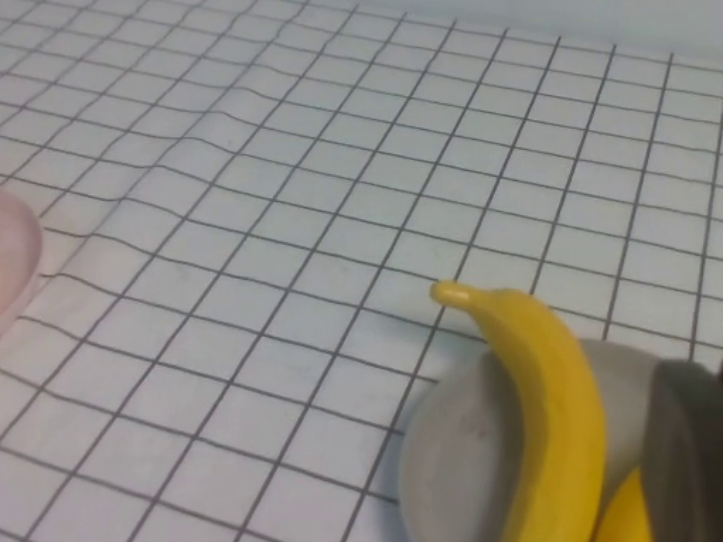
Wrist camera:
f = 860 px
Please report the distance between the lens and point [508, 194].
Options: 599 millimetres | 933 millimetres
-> 599 millimetres
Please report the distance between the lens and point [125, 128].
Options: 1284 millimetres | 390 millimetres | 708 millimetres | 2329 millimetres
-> 708 millimetres
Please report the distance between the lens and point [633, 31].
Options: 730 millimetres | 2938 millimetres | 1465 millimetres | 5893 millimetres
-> 730 millimetres
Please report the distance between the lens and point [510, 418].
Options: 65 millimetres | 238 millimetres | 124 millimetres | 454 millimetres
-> 454 millimetres
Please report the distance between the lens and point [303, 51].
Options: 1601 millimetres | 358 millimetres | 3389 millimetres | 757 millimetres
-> 757 millimetres
